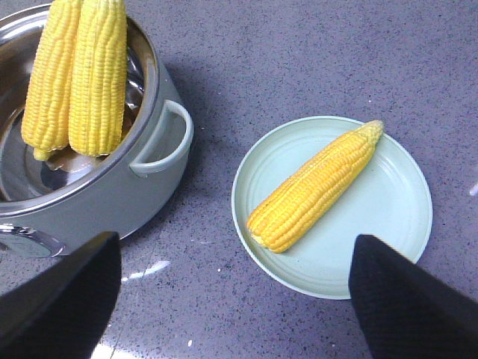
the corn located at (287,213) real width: 5 cm
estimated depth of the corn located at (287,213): 35 cm
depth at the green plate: 39 cm
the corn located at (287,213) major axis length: 18 cm
